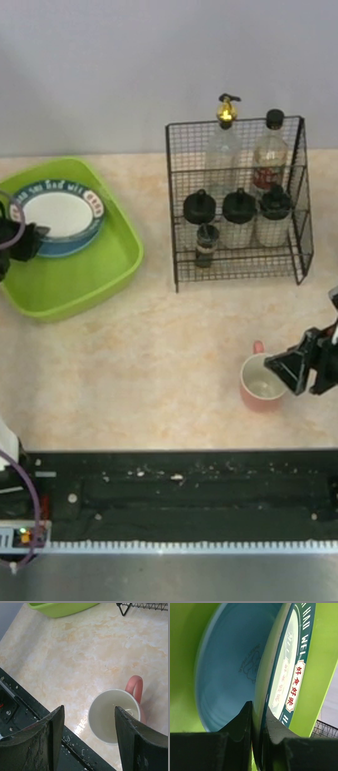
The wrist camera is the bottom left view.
Prompt: Straight-line distance, gripper fingertips to the mug at (109,712)? Report lengths in millimetres.
Response: I estimate 128mm.

